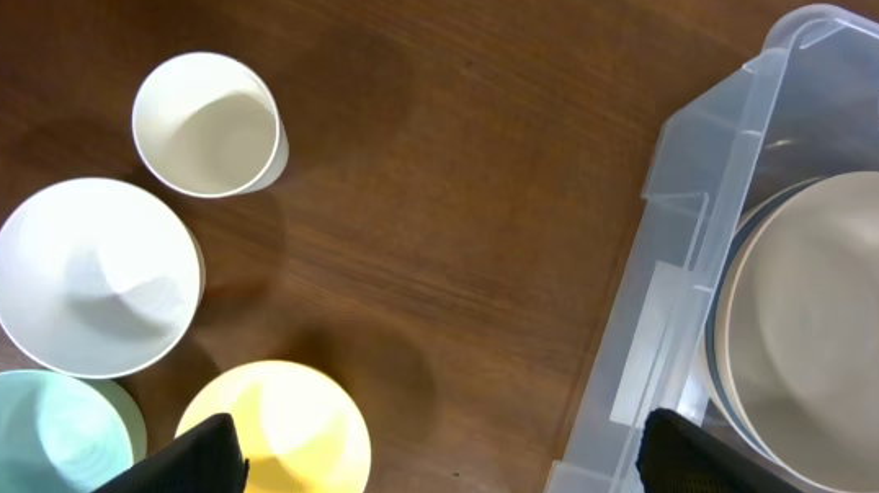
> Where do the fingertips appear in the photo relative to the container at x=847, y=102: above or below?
below
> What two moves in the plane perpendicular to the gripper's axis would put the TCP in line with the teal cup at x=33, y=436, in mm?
left 280 millimeters / down 196 millimeters
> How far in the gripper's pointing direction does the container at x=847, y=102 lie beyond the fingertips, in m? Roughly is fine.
approx. 0.25 meters
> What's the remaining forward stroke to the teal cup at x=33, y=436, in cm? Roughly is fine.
approx. 19 centimeters
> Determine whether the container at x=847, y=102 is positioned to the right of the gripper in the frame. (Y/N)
Y
